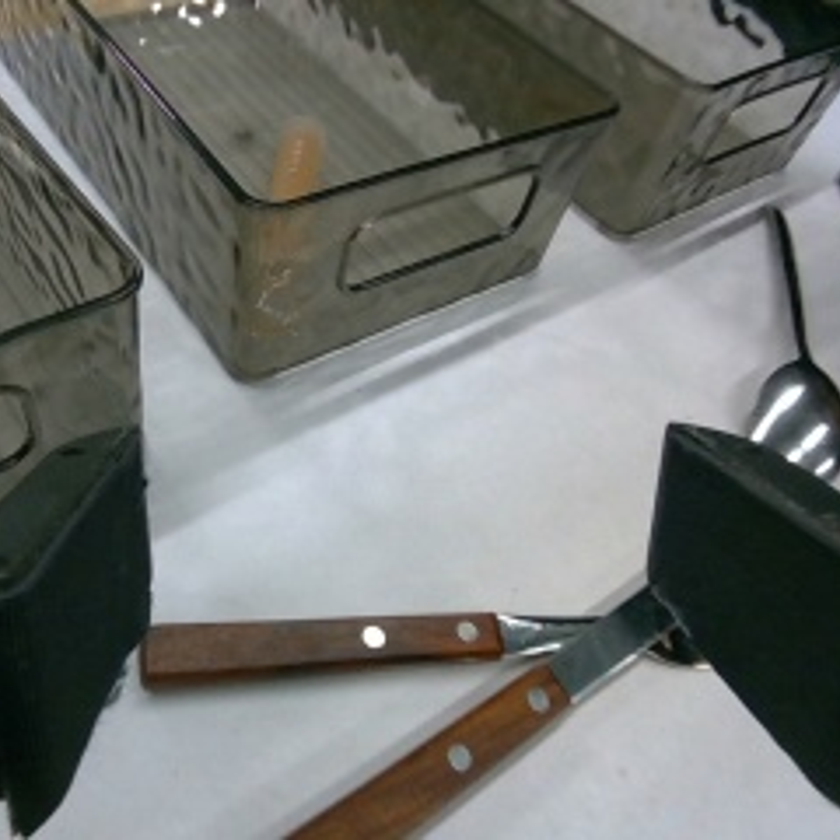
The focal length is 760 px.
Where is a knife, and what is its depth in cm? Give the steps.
Location: (407, 796)
Opposite edges: (472, 711), (506, 760)
Apparent span = sqrt((506 - 472)^2 + (760 - 711)^2) = 60 px
True span: about 1.5 cm
Depth = focal length * true span / apparent span = 760 * 1.5 / 60 = 19.0 cm
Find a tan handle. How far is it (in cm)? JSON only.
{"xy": [197, 656], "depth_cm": 19.5}
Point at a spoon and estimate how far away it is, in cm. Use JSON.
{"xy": [799, 418], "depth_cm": 28.5}
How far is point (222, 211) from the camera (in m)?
0.22
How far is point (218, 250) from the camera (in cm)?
23.1
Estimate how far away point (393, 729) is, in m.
0.20
